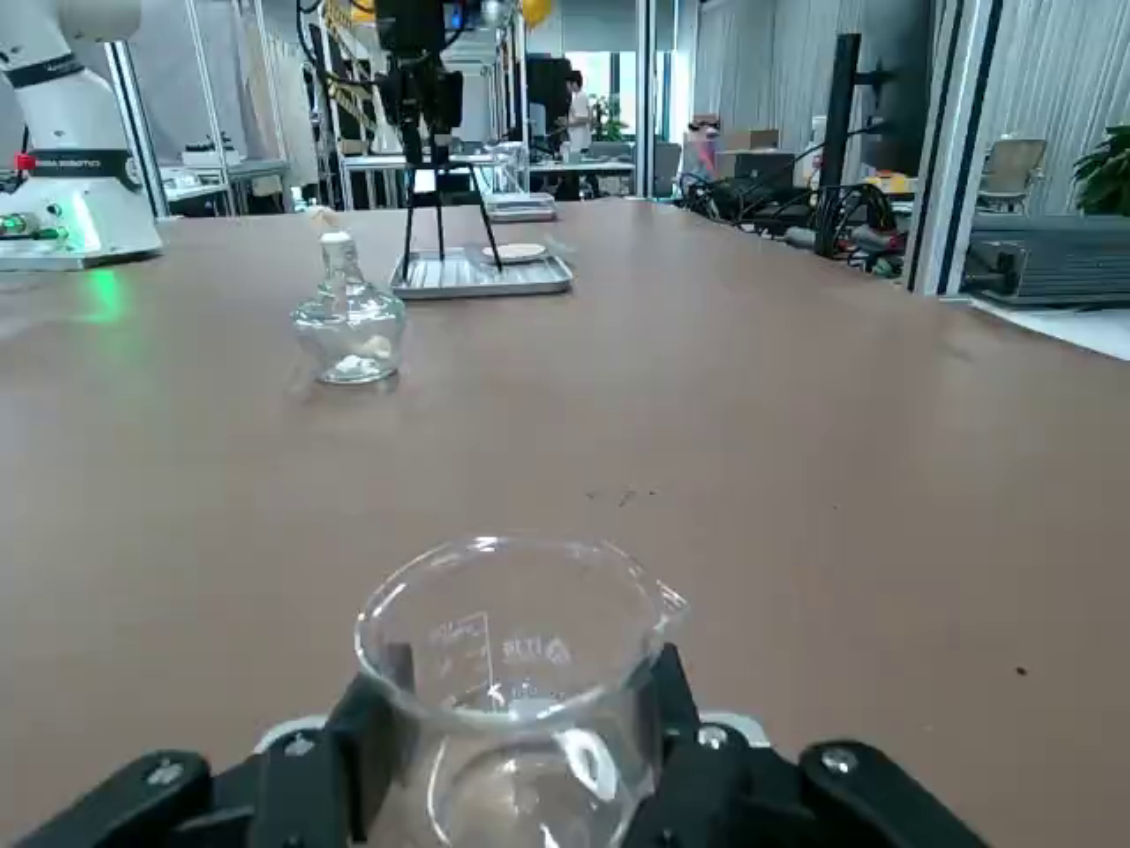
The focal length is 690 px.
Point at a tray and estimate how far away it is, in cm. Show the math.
Pixel: (436, 278)
Opposite edges: (390, 275), (567, 268)
Size in the image = √((567 - 390)² + (275 - 268)²) = 177 px
Actual size ≈ 20.3 cm
Depth = focal length · actual size / size in the image = 690 · 20.3 / 177 = 79.1 cm
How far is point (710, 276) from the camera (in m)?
0.79
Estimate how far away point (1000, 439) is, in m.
0.37
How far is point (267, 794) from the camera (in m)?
0.09
